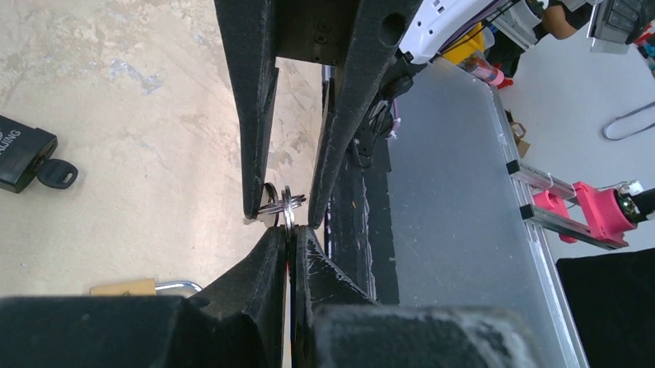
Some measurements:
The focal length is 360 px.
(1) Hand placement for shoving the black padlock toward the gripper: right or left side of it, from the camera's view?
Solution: left
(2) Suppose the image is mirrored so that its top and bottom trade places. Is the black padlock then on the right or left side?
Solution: left
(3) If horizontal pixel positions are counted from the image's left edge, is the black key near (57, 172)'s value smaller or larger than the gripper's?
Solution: smaller
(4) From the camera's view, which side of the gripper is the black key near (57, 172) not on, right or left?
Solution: right
